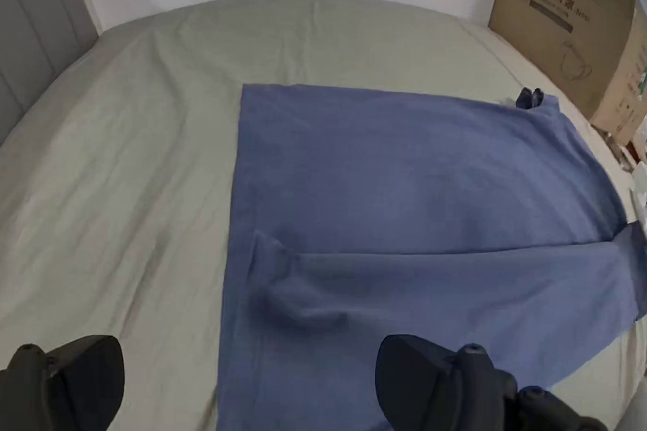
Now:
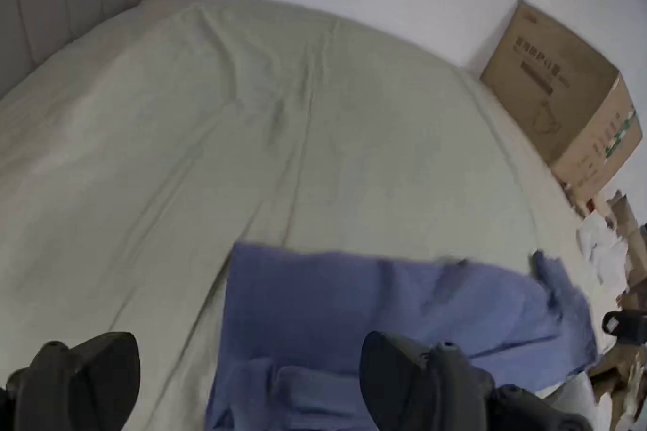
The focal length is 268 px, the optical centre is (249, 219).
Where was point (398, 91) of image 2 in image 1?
[411, 75]
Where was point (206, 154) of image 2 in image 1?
[152, 273]
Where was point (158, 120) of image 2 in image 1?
[96, 222]
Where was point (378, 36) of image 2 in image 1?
[366, 7]
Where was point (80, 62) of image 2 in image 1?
[29, 141]
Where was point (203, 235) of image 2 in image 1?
[162, 405]
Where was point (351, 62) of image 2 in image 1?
[342, 50]
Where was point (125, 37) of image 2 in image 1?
[74, 95]
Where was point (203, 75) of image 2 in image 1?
[149, 130]
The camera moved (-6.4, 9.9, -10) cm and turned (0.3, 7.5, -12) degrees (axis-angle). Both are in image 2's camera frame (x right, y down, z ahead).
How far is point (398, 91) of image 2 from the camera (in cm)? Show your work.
Same point in image 1: (411, 75)
Lens distortion: too large to triangulate
Depth ≈ 46.6 cm
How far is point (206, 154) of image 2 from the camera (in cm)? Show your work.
Same point in image 1: (152, 273)
Lens distortion: small
Corrected for the turn = (152, 273) rotated by (-0.3, -7.5, 12) degrees = (100, 251)
Shift in x = 100 − 206 = -106 px
Pixels from centre = 100 − 249 = -149 px
Depth = (focal length × move right − pixels from centre × move ahead) ÷ shift = (268 × (-6.4) − (-149) × (-10)) ÷ (-106) = (-1715.2 − 1490) ÷ (-106) = -3205.2 ÷ (-106) = 30.2 cm
